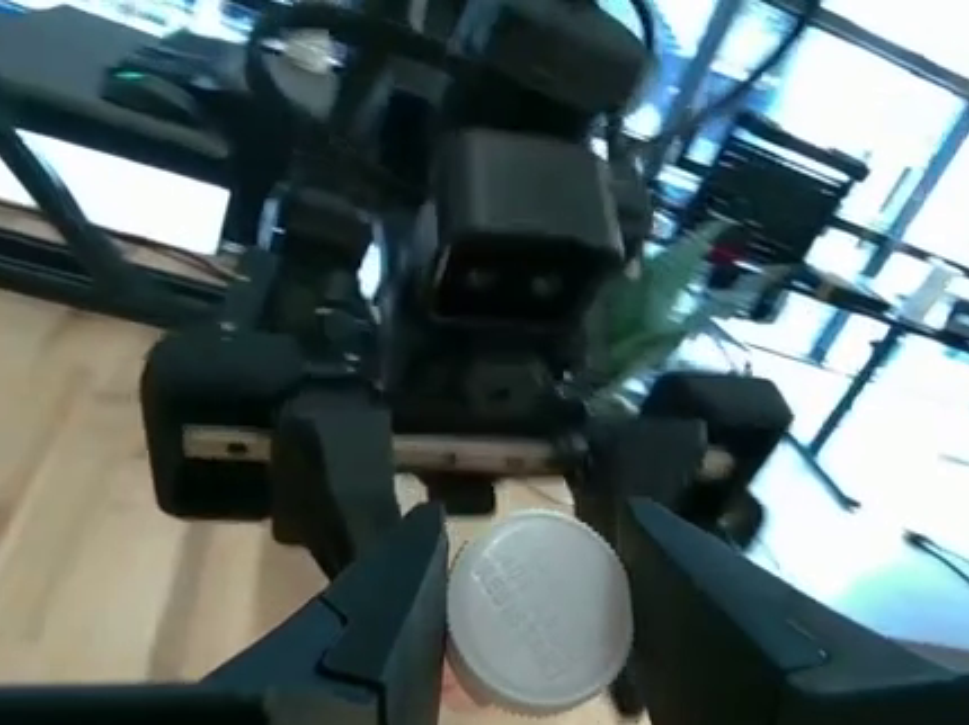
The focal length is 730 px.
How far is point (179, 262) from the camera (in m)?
0.72
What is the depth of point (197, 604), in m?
0.39
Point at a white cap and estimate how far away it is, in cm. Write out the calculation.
Pixel: (535, 609)
Opposite edges: (539, 509), (539, 717)
Size in pixels = 717 − 509 = 208 px
Real size ≈ 2.5 cm
Distance = focal length × real size ÷ size in pixels = 730 × 2.5 ÷ 208 = 8.8 cm
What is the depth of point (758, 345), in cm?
402.4
